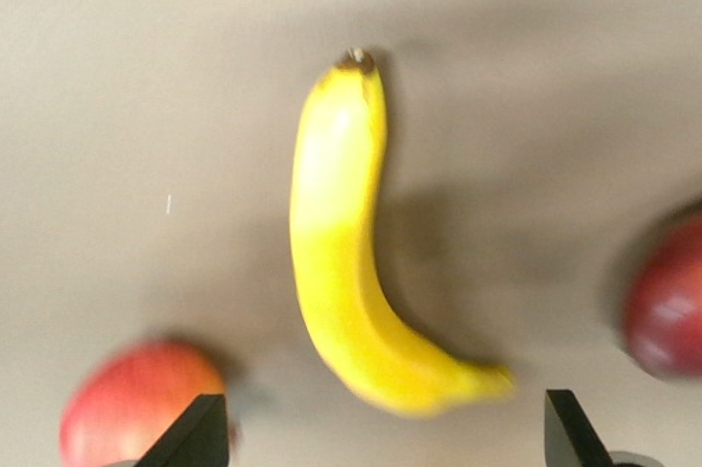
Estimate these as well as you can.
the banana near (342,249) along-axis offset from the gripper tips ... 6.2 cm
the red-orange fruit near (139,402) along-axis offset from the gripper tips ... 9.7 cm
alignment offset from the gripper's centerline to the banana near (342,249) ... Left: 2.3 cm / up: 3.7 cm
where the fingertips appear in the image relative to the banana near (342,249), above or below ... Below
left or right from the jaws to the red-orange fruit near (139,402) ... Left
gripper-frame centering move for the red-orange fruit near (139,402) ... Left: 13.1 cm / down: 4.7 cm
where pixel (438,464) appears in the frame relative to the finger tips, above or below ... Below
